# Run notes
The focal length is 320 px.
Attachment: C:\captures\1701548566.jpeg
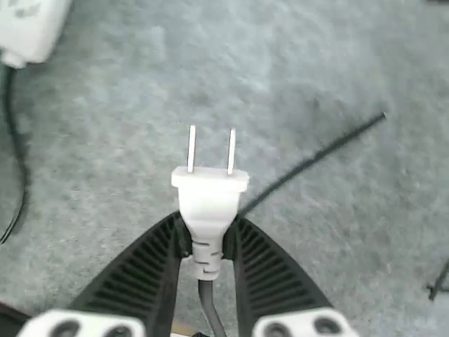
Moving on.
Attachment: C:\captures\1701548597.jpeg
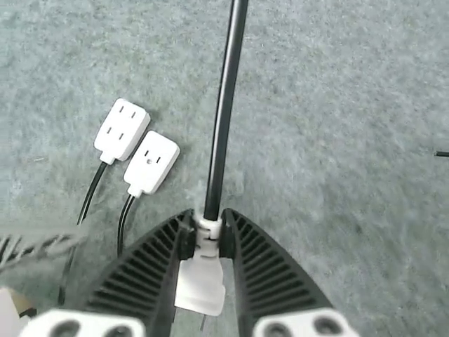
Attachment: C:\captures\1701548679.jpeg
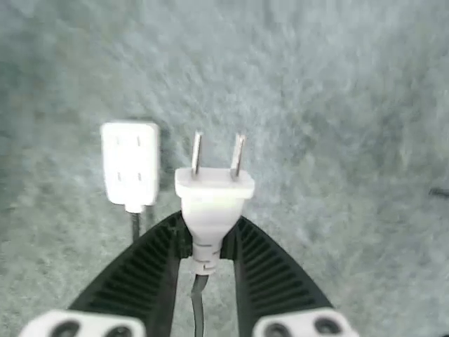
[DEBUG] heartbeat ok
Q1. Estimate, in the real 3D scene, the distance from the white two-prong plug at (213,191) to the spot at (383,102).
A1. 14.4 centimeters

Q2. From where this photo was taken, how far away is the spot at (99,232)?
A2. 22.6 centimeters

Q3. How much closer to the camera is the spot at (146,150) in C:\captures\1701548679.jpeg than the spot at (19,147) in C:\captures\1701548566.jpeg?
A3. 3.7 centimeters

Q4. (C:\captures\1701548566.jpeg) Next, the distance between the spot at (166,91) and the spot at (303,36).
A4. 10.2 centimeters

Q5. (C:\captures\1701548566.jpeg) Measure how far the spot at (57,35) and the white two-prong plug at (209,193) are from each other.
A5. 17.1 centimeters

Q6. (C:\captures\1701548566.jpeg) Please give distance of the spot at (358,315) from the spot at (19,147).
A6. 29.7 centimeters

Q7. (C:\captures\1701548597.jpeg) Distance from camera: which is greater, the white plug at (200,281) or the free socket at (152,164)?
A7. the free socket

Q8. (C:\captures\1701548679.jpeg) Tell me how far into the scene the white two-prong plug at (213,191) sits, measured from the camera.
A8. 10.5 centimeters

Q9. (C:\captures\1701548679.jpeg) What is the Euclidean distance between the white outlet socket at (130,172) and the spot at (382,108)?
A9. 15.9 centimeters

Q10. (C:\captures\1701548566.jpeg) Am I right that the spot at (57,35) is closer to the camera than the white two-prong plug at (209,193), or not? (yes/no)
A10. no

